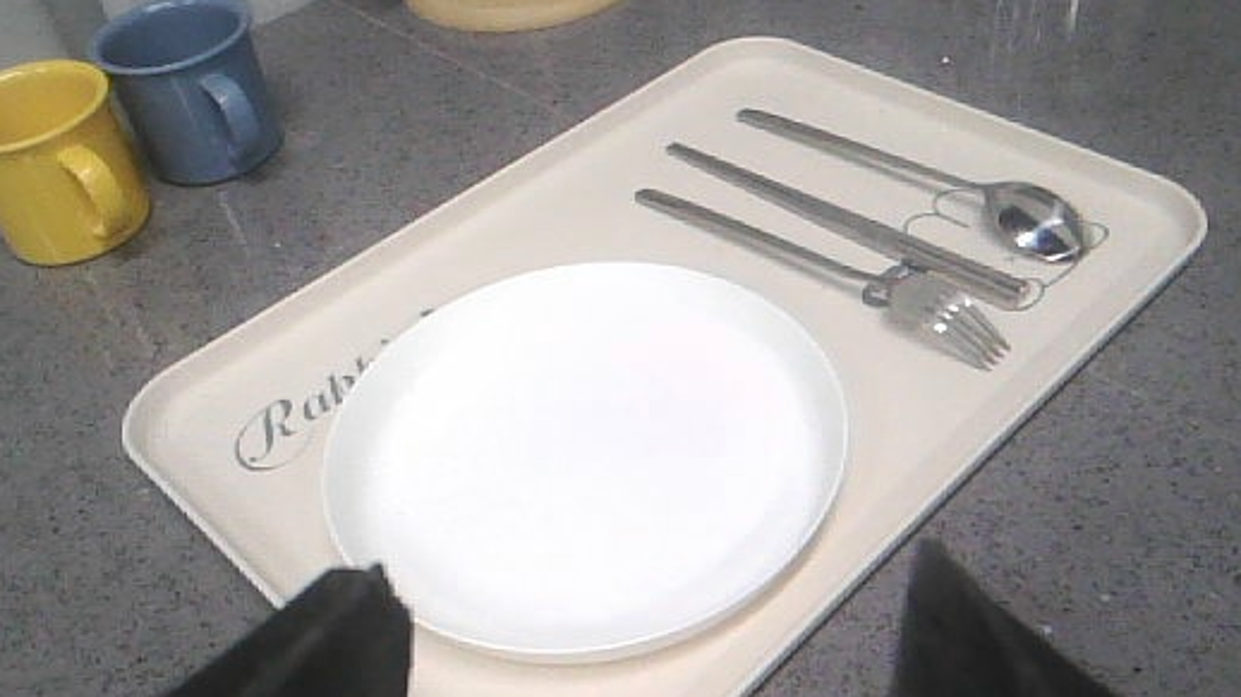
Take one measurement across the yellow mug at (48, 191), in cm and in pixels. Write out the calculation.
True size: about 9.2 cm
Edge pixels: (5, 71), (74, 262)
Apparent size = sqrt((74 - 5)^2 + (262 - 71)^2) = 203 px
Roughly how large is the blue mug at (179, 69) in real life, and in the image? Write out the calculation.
True size: about 9.1 cm
Edge pixels: (161, 1), (209, 182)
Apparent size = sqrt((209 - 161)^2 + (182 - 1)^2) = 187 px
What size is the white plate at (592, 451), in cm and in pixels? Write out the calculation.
True size: about 18.3 cm
Edge pixels: (326, 477), (845, 447)
Apparent size = sqrt((845 - 326)^2 + (477 - 447)^2) = 520 px
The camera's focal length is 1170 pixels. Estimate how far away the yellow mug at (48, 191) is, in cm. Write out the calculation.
Distance = focal length * true size / apparent size = 1170 * 9.2 / 203 = 53.0 cm
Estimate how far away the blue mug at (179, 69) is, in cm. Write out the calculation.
Distance = focal length * true size / apparent size = 1170 * 9.1 / 187 = 56.9 cm
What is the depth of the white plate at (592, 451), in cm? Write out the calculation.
Distance = focal length * true size / apparent size = 1170 * 18.3 / 520 = 41.2 cm
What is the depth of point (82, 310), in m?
0.52
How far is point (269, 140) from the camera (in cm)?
59.4
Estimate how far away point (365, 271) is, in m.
0.51
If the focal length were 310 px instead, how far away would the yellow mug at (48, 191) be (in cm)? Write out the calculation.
Distance = focal length * true size / apparent size = 310 * 9.2 / 203 = 14.0 cm
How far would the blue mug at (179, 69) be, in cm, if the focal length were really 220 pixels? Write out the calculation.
Distance = focal length * true size / apparent size = 220 * 9.1 / 187 = 10.7 cm
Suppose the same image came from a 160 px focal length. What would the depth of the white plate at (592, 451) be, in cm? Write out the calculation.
Distance = focal length * true size / apparent size = 160 * 18.3 / 520 = 5.6 cm
